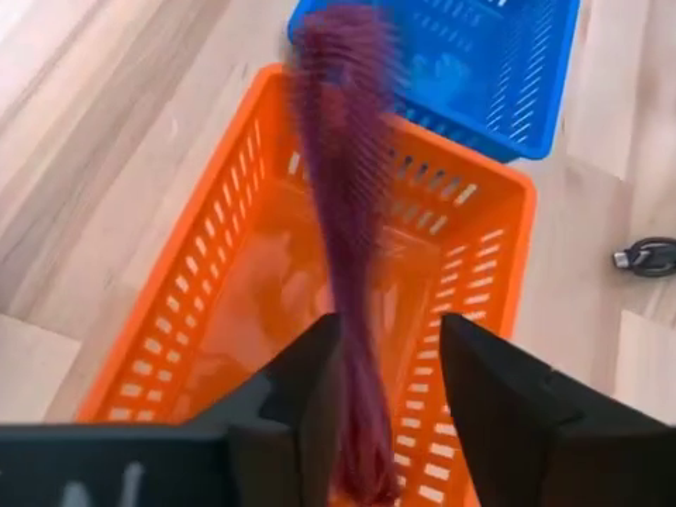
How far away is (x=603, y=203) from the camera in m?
0.26

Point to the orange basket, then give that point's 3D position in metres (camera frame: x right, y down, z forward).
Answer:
[216, 317], at (-0.049, 0.026, 0.184)

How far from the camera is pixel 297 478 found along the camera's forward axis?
6.2cm

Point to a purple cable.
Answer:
[347, 211]

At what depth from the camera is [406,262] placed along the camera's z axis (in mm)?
212

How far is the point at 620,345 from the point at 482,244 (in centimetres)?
11.1

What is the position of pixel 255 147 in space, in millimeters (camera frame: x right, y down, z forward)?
(-31, -40, 175)

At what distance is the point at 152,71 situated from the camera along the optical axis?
0.709 feet

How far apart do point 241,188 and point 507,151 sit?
108mm

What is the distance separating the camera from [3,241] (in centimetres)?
17.9

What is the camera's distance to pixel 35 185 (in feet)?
0.62

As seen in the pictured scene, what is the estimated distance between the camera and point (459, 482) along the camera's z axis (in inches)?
5.42

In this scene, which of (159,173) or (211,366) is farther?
(159,173)

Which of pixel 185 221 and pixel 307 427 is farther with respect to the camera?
pixel 185 221

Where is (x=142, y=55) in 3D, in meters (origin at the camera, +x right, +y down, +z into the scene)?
(-0.092, -0.093, 0.217)

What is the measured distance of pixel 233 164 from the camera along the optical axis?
0.518ft

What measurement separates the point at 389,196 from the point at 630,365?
153 millimetres

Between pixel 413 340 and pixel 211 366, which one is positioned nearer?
pixel 211 366

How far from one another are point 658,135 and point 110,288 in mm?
323
